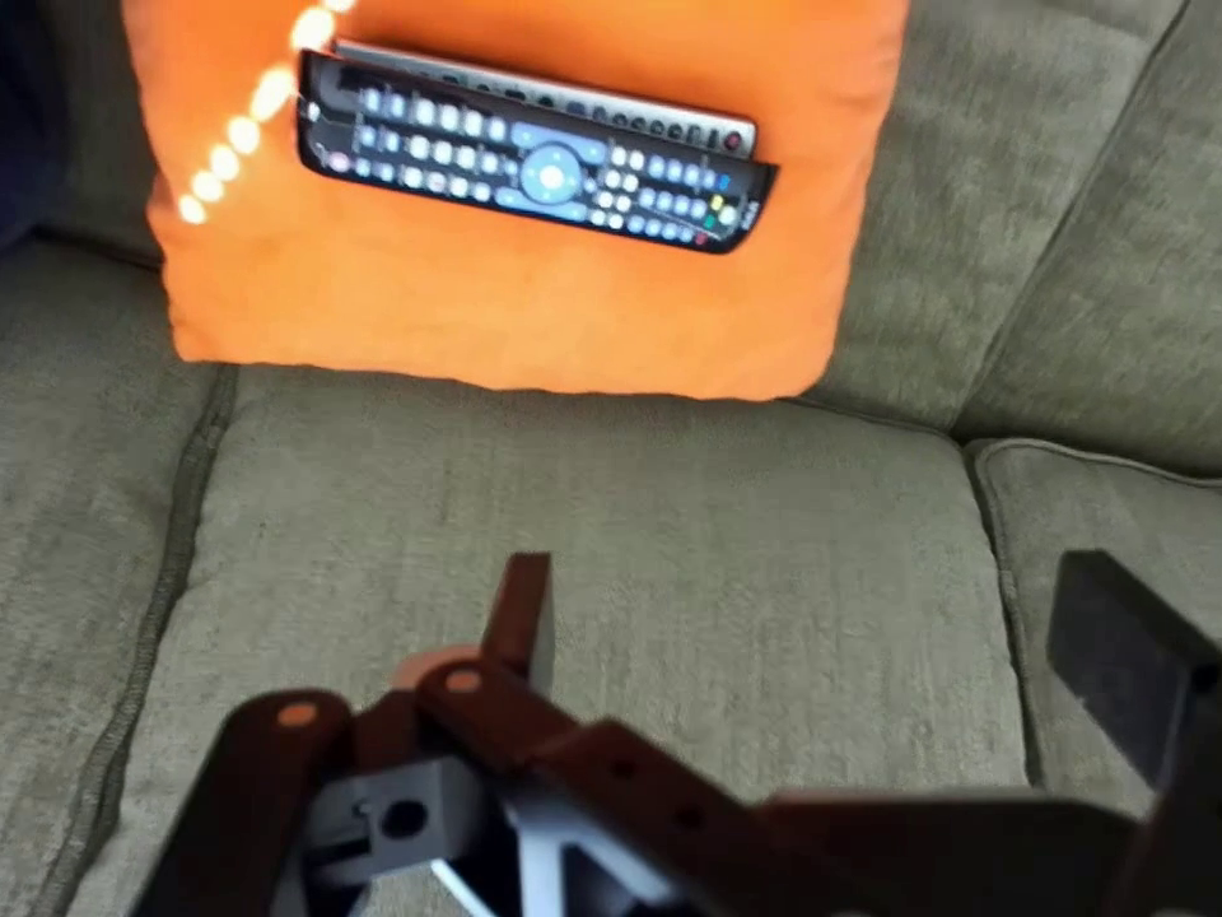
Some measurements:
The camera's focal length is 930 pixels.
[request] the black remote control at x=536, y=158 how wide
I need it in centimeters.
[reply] 4.5 cm
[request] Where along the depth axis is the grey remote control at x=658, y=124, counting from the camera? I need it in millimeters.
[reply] 416 mm
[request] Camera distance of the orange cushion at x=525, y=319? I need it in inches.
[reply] 18.9 in
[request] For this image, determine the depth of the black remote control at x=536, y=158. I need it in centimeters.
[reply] 38.9 cm
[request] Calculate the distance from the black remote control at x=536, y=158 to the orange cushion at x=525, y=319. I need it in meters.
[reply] 0.105 m
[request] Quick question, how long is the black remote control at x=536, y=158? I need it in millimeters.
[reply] 203 mm
